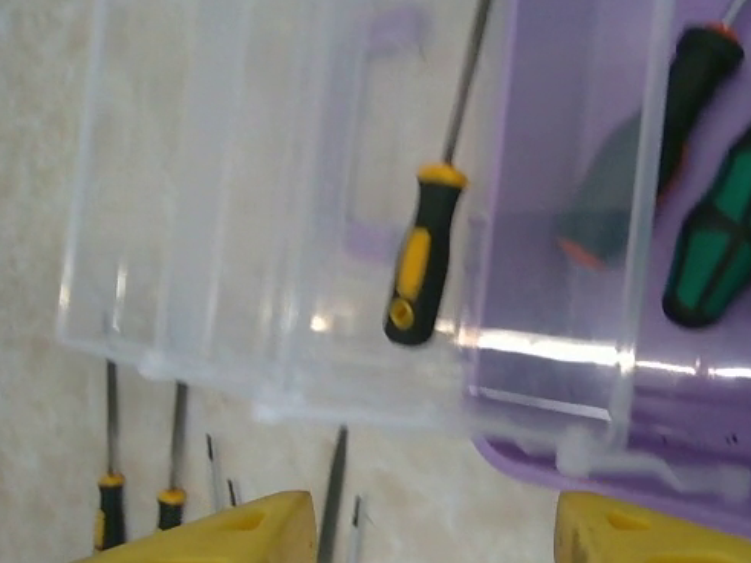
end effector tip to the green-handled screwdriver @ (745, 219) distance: 16.2 cm
